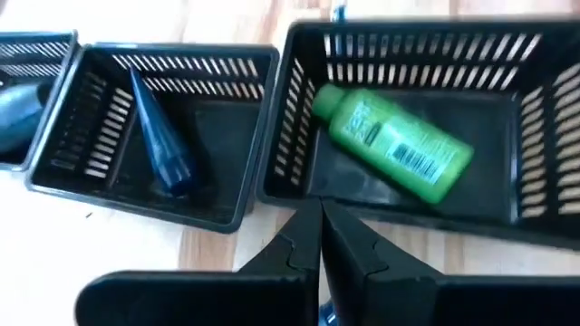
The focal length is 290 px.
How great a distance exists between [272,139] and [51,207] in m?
0.221

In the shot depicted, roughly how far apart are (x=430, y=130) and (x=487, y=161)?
0.153 feet

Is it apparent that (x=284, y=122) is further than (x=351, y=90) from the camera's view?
No

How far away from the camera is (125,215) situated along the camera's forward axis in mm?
232

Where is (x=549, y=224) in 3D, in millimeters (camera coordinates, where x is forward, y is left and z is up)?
(150, -133, -30)

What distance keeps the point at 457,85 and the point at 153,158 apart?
0.211m

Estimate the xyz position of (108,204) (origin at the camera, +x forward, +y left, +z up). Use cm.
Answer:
(17.6, 11.1, -2.3)

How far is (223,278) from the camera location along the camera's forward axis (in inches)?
1.36

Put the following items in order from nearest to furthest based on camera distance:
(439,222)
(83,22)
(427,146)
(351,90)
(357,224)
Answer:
1. (357,224)
2. (439,222)
3. (427,146)
4. (351,90)
5. (83,22)

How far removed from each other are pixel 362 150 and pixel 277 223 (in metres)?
0.075

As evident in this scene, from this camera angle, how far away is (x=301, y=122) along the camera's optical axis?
195 mm

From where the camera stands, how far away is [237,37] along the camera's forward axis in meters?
0.257

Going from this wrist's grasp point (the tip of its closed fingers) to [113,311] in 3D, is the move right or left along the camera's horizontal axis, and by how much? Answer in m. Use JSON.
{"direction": "left", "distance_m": 0.032}

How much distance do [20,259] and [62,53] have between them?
17.5 cm

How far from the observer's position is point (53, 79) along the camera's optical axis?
0.281m

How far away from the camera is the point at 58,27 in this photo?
31.4cm

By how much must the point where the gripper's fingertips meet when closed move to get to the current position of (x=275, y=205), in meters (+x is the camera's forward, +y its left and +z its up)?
(0.043, 0.019, -0.001)

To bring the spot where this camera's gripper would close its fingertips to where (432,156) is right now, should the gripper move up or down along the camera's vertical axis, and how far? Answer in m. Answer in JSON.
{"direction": "up", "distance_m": 0.025}

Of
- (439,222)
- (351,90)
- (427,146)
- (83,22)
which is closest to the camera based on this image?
(439,222)

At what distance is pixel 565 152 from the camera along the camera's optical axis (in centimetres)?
14.6

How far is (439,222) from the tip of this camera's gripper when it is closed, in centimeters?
6.3

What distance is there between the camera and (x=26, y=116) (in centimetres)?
23.3

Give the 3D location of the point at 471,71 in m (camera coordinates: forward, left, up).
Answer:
(0.180, -0.111, 0.059)

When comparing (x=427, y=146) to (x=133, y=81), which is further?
(x=133, y=81)

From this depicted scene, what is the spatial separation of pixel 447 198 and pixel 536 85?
8.3 centimetres

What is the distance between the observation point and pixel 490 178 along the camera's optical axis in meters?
0.179

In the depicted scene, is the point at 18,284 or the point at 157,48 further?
the point at 18,284
